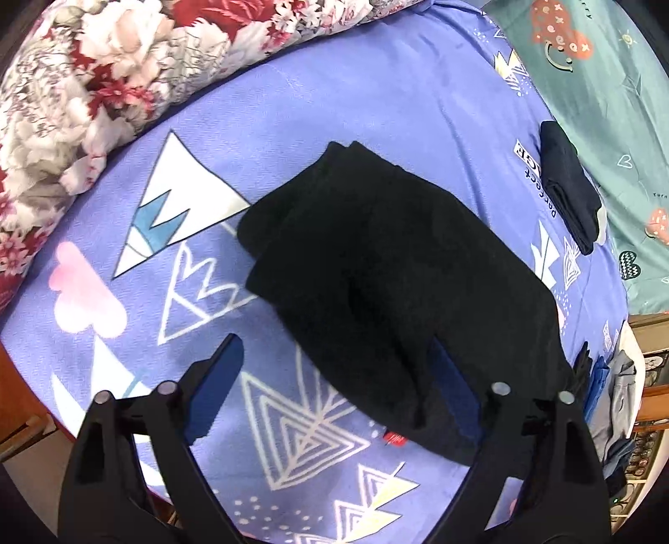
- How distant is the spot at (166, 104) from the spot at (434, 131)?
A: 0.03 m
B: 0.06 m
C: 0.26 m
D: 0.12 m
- C
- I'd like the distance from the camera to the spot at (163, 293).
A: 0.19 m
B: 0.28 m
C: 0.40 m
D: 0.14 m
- D
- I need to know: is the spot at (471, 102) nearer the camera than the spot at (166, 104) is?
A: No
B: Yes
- A
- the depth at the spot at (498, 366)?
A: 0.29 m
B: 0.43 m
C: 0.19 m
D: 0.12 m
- C
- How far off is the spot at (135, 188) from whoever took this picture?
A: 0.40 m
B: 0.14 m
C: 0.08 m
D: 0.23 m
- B
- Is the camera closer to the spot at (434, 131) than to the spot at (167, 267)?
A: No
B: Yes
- A
